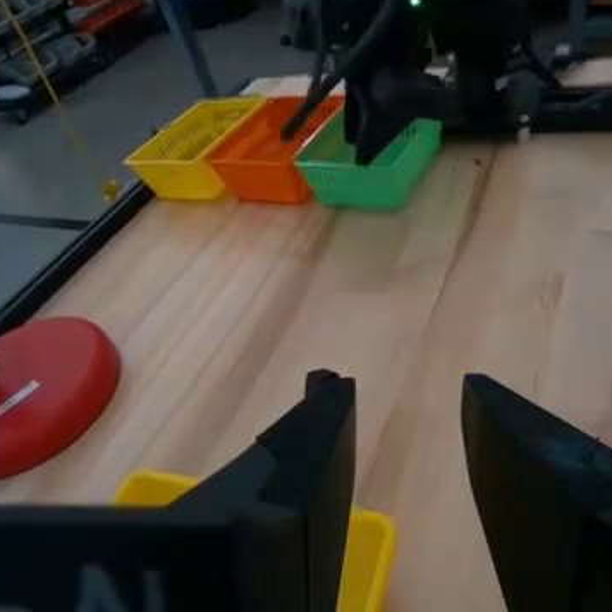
Q1. Distance from the jaw tips to the green basket at [367, 162] along the approach axis? A rough figure will do. Spell it out.
A1. Thirty-nine centimetres.

